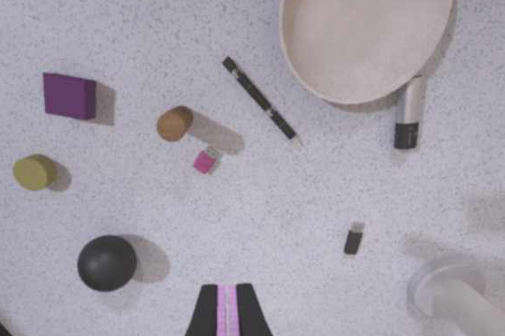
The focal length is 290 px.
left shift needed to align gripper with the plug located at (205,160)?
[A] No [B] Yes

[B] Yes

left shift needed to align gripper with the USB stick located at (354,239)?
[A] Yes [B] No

[B] No

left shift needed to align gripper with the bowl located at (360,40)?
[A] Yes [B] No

[B] No

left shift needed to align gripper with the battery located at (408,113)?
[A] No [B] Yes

[A] No

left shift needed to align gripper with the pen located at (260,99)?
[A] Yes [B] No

[B] No

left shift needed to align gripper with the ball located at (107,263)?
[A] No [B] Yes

[B] Yes

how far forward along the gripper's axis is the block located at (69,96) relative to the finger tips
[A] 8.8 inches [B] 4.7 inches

[A] 8.8 inches

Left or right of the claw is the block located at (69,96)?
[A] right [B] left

[B] left

